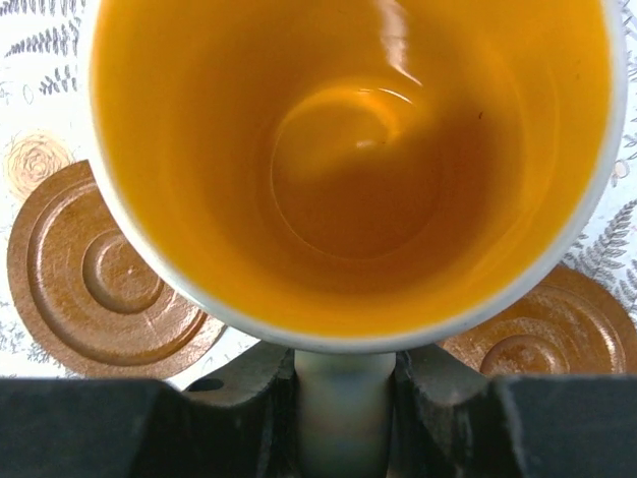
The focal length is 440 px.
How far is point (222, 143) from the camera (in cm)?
11.2
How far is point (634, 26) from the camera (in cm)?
19.3
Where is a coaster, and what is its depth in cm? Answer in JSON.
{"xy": [106, 317], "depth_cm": 21.1}
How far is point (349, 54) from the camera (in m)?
0.13
